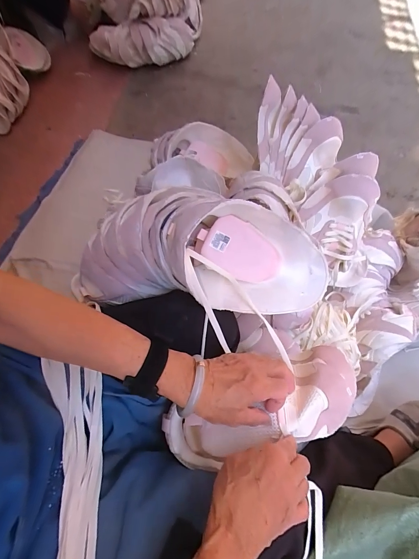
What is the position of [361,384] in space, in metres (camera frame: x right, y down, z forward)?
(0.325, 0.224, 0.608)

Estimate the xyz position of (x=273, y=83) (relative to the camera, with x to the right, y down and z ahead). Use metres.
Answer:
(0.115, -0.350, 0.508)

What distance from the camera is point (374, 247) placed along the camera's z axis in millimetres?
694

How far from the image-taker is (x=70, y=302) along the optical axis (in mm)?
278

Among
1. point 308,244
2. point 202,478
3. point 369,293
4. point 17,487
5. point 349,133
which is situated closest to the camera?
point 17,487

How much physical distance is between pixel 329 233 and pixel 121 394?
1.485ft

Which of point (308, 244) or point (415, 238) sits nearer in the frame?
point (308, 244)

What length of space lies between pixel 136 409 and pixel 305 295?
28.7 cm

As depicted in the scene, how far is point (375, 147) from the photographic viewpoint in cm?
105.0

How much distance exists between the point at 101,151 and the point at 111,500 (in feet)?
3.394

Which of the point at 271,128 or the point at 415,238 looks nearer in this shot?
the point at 271,128

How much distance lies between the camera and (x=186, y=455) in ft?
1.164

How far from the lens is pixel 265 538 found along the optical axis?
0.816 ft

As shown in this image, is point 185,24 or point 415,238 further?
point 185,24

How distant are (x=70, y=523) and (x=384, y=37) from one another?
6.515ft

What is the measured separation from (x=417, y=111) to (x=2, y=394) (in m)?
1.488

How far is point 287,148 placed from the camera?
543 millimetres

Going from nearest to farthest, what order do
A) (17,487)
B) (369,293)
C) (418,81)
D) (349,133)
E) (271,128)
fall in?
(17,487)
(271,128)
(369,293)
(349,133)
(418,81)

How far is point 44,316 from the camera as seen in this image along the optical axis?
0.260 metres

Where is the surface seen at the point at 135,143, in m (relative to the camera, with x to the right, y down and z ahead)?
(-0.259, -0.478, 1.000)

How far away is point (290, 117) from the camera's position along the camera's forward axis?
530 mm

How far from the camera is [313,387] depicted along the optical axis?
0.347m

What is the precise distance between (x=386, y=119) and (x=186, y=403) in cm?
128.7
